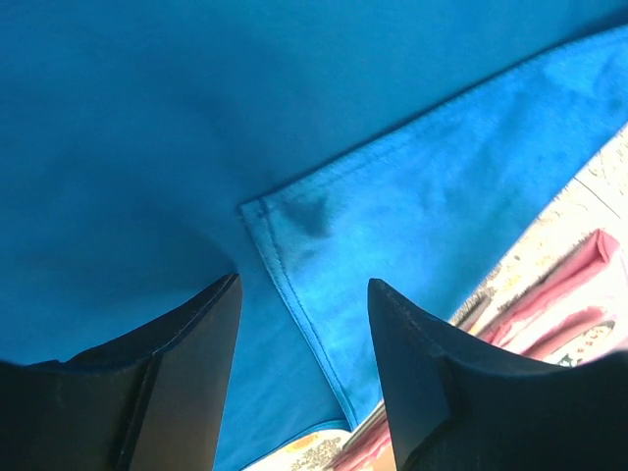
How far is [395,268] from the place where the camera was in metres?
0.201

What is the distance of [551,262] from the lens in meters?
0.300

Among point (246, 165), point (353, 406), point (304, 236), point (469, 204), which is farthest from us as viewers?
point (353, 406)

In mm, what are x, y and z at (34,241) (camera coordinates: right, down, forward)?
(-76, 1, 107)

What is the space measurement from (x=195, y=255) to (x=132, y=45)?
0.230 feet

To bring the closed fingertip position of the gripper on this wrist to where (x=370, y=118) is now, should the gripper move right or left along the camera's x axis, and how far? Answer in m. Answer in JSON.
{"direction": "right", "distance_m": 0.023}

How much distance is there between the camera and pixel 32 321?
12.4cm

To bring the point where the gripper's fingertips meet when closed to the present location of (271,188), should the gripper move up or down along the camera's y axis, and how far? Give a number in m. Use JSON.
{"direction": "up", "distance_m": 0.035}

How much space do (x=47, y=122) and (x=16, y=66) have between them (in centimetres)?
1.3

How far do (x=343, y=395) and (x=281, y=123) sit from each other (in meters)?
0.205

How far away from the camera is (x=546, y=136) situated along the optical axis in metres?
0.183

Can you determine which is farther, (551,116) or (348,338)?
(348,338)

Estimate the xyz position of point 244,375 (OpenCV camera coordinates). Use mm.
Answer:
(-33, 73, 205)

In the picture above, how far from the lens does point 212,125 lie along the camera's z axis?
0.108 meters

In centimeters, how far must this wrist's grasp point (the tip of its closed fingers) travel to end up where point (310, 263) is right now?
2.0

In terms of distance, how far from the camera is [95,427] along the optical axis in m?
0.054

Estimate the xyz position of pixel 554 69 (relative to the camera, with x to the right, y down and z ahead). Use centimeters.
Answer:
(10.1, -6.9, 15.4)

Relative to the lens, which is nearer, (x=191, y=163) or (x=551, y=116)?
(x=191, y=163)

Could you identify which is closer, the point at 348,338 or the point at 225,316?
the point at 225,316

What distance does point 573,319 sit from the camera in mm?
434

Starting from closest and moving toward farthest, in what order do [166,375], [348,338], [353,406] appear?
[166,375] → [348,338] → [353,406]

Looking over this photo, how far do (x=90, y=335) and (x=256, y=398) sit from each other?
119 millimetres

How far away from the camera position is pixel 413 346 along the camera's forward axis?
0.086 meters

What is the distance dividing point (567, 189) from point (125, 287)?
24.7 centimetres

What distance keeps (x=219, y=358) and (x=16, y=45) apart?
0.091 m

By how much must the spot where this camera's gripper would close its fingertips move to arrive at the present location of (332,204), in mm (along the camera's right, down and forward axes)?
(11, -31, 0)

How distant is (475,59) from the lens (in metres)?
0.133
